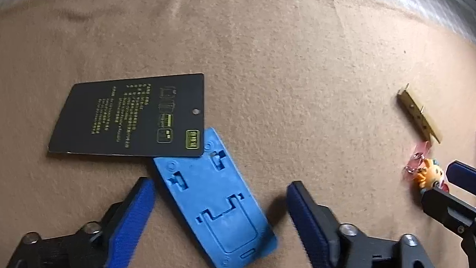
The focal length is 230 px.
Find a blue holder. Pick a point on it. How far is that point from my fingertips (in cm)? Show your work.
Where the fingertips would meet: pixel (219, 179), depth ~ 13.1 cm
Blue holder: pixel (212, 195), depth ~ 11.5 cm
Forward = object depth - fingertip depth = 11.5 - 13.1 = -1.6 cm
Right of the fingertips ~ -0.4 cm
Down from the fingertips ~ 0.4 cm
Distance = sqrt(forward**2 + right**2 + down**2) = sqrt((-1.6)**2 + (-0.4)**2 + 0.4**2) = 1.7 cm
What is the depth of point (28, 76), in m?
0.136
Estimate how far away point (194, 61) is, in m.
0.145
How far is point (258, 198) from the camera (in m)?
0.122
